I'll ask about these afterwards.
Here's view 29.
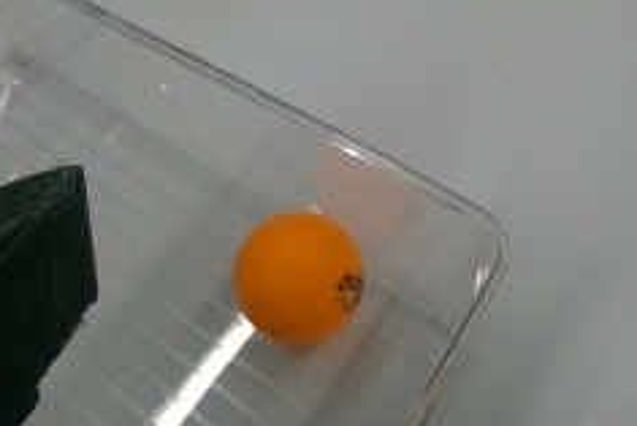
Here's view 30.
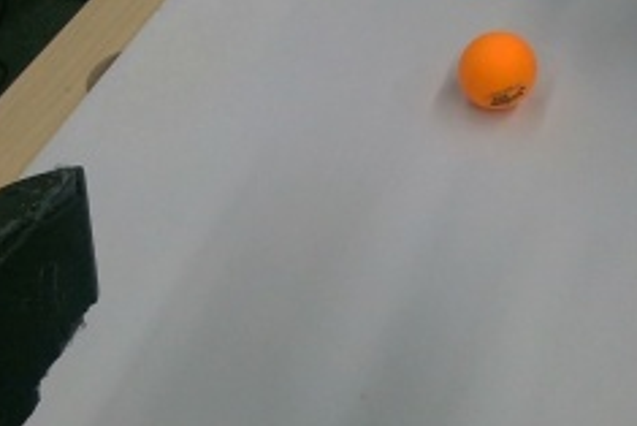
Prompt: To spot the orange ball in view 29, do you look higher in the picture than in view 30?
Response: No.

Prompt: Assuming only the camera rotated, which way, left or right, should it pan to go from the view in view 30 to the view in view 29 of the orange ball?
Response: Right.

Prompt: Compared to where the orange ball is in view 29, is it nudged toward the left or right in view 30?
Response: Right.

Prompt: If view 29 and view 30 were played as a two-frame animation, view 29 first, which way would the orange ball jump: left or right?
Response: Right.

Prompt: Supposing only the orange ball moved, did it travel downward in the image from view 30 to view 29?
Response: Yes.

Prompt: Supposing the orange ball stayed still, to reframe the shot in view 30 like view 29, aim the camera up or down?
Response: Up.

